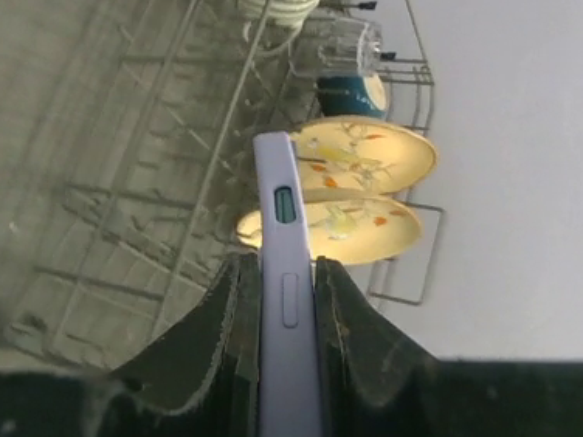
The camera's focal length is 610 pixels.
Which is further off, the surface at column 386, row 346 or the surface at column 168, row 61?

the surface at column 168, row 61

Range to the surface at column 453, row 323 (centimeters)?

86.2 cm

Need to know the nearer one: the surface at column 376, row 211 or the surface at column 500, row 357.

the surface at column 376, row 211

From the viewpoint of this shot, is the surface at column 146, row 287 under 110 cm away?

yes

